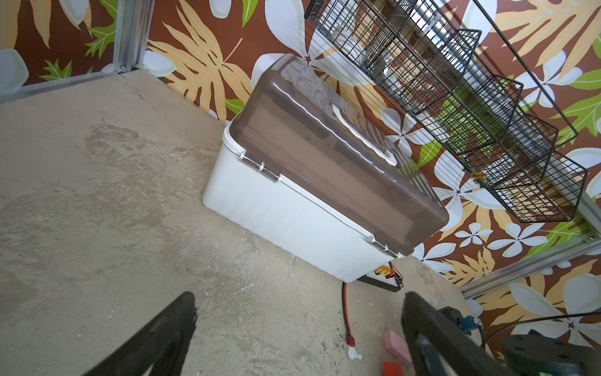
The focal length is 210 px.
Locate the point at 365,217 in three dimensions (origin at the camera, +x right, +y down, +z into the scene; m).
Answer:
(0.095, 0.042, 0.300)

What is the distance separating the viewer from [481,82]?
0.40 m

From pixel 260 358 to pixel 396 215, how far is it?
0.800 feet

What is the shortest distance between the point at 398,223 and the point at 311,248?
141mm

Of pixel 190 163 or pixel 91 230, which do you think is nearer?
pixel 91 230

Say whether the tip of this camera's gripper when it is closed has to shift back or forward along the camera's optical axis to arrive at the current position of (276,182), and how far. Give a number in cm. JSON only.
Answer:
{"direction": "forward", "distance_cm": 18.0}

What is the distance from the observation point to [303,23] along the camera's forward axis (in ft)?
1.34

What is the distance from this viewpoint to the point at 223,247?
0.31 meters

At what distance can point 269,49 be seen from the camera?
442 millimetres

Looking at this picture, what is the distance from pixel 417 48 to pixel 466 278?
0.75 m

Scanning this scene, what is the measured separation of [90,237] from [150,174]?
0.11 meters

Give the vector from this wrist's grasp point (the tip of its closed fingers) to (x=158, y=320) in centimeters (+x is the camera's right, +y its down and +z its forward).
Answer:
(-4.9, -0.7, -2.0)

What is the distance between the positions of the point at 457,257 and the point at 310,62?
732 millimetres

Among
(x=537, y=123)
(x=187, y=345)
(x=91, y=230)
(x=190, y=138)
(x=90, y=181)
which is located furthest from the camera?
(x=537, y=123)

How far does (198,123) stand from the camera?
453 mm

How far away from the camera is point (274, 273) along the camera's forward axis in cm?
33.6

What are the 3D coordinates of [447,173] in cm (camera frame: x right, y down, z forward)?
(38.6, -3.0, 54.7)

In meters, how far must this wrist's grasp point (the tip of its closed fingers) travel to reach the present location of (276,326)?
0.23

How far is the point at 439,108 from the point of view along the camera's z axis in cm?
45.5

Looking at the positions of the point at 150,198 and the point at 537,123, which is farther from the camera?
the point at 537,123

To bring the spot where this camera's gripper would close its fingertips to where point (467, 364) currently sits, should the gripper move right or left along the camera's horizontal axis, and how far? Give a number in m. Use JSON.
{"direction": "right", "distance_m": 0.049}

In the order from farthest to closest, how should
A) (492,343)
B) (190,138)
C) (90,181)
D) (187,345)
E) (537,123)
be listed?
(492,343) > (537,123) > (190,138) > (90,181) > (187,345)

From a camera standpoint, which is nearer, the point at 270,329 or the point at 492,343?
the point at 270,329

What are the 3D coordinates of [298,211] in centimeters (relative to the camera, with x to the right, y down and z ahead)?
(-0.1, 3.4, 30.3)

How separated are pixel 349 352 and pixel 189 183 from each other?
1.175 feet

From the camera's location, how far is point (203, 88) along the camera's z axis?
19.68 inches

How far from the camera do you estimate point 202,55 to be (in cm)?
46.1
